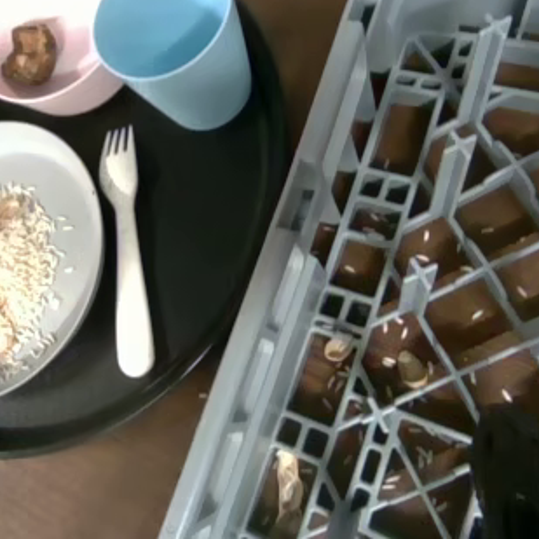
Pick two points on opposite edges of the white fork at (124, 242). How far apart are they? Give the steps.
Real span ≈ 15.8 cm
Opposite edges: (114, 131), (137, 376)
Span in pixels = sqrt((137 - 114)^2 + (376 - 131)^2) = 246 px
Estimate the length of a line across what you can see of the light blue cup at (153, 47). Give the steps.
Real span ≈ 7.4 cm
Opposite edges: (102, 60), (239, 26)
Span in pixels = sqrt((239 - 102)^2 + (60 - 26)^2) = 141 px
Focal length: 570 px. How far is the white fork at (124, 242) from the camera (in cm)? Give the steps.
Distance from the camera = focal length * real span / span in pixels = 570 * 15.8 / 246 = 36.6 cm
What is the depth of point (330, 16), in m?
0.36
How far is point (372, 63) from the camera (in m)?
0.30
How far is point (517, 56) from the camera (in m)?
0.30
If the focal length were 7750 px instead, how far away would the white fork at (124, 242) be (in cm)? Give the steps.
Distance from the camera = focal length * real span / span in pixels = 7750 * 15.8 / 246 = 497.8 cm
